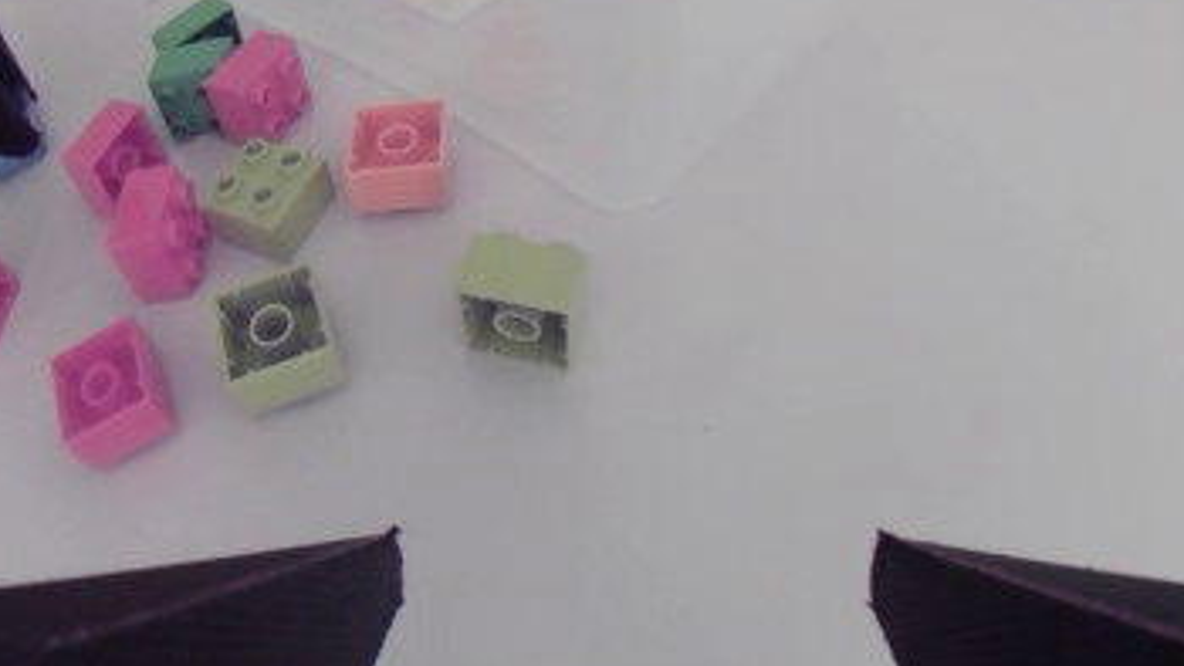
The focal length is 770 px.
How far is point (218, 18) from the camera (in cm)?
24.5
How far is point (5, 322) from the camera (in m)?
0.205
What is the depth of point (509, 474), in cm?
20.0
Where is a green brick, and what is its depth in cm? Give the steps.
Pixel: (522, 275)
Edges: (456, 287), (576, 308)
Size in the image = √((576 - 456)² + (308 - 287)²) = 122 px
Physical size ≈ 3.1 cm
Distance = focal length × physical size / size in the image = 770 × 3.1 / 122 = 19.6 cm
